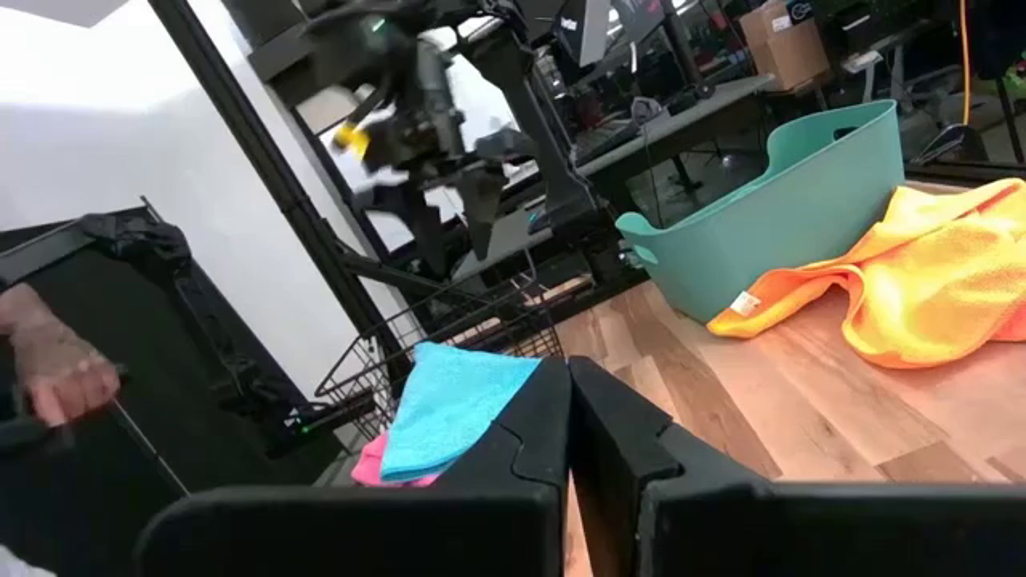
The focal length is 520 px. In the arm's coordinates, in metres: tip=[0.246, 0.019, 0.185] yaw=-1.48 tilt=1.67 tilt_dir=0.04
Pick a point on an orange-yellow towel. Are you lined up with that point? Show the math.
Orange-yellow towel: pixel (932, 273)
Going straight down, the gripper lands: below the image
Offset right in the image: about 0.255 m
Offset up in the image: about 0.292 m
Image right, in the arm's axes = (cos(yaw), sin(yaw)) = (cos(-1.48), sin(-1.48)) = (0.091, -0.996)
Image up, in the arm's axes = (-sin(yaw), cos(yaw)) = (0.996, 0.091)
Move = offset right * image right + offset up * image up = 0.255 * (0.091, -0.996) + 0.292 * (0.996, 0.091) = (0.314, -0.227) m
Goal = tip + move = (0.246, 0.019) + (0.314, -0.227) = (0.560, -0.208) m
Distance to move = sqrt(0.314^2 + (-0.227)^2) = 0.387 m
Lined up (within 0.02 m)? 0.387 >= 0.02, so no
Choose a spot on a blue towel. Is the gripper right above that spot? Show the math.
Blue towel: pixel (465, 383)
Going straight down, the gripper lands: below the image
Offset right in the image: about -0.135 m
Offset up in the image: about 0.367 m
Image right, in the arm's axes = (cos(yaw), sin(yaw)) = (cos(-1.48), sin(-1.48)) = (0.091, -0.996)
Image up, in the arm's axes = (-sin(yaw), cos(yaw)) = (0.996, 0.091)
Move = offset right * image right + offset up * image up = -0.135 * (0.091, -0.996) + 0.367 * (0.996, 0.091) = (0.353, 0.168) m
Goal = tip + move = (0.246, 0.019) + (0.353, 0.168) = (0.599, 0.187) m
Distance to move = sqrt(0.353^2 + 0.168^2) = 0.391 m
Lined up (within 0.02 m)? 0.391 >= 0.02, so no
